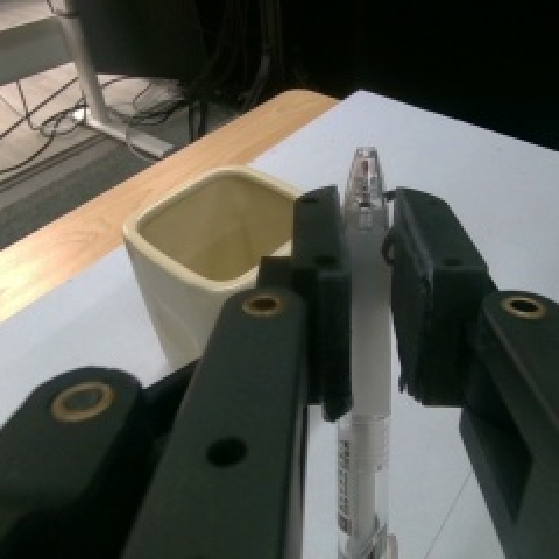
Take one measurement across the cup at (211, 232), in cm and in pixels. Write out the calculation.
Real size ≈ 9.0 cm
Edge pixels: (148, 306), (262, 174)
Size in the image = sqrt((262 - 148)^2 + (306 - 174)^2) = 174 px
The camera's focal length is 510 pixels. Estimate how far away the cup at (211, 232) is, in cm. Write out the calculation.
Distance from the camera = focal length * real size / size in the image = 510 * 9.0 / 174 = 26.4 cm
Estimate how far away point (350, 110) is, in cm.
56.5
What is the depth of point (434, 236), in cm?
9.2
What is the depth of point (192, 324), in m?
0.237
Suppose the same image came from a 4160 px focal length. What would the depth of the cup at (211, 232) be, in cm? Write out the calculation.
Distance from the camera = focal length * real size / size in the image = 4160 * 9.0 / 174 = 215.2 cm
